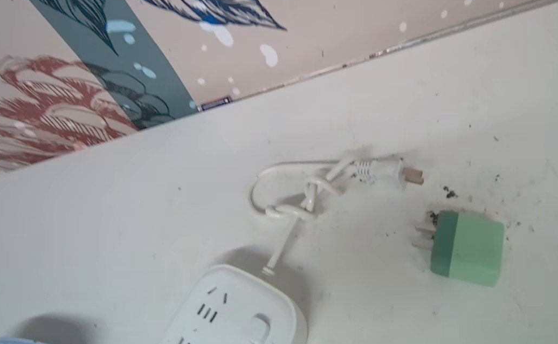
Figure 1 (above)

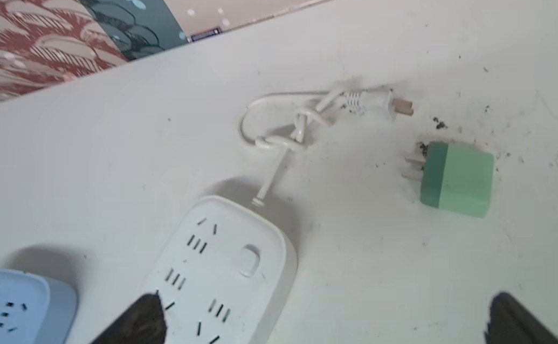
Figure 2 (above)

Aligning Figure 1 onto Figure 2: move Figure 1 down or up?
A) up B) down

A

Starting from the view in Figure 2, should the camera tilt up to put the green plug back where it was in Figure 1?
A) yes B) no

A

